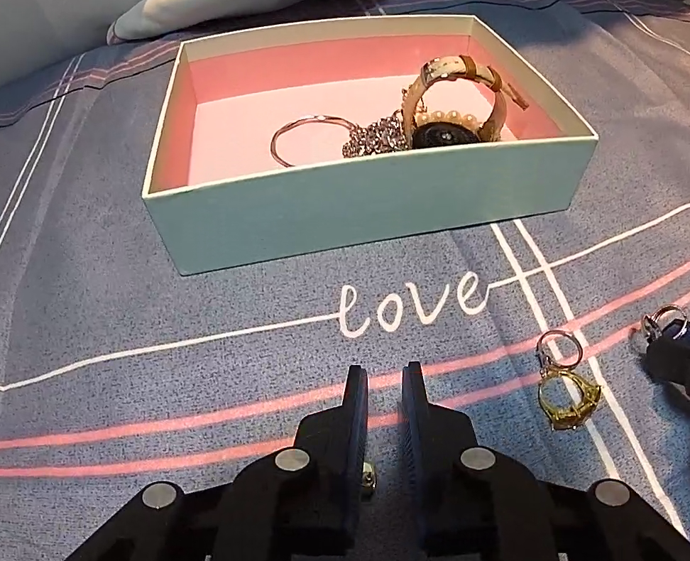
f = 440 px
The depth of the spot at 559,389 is 15.0 centimetres.
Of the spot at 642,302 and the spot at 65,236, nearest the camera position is the spot at 642,302.
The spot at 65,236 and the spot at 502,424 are 24.4 centimetres apart.
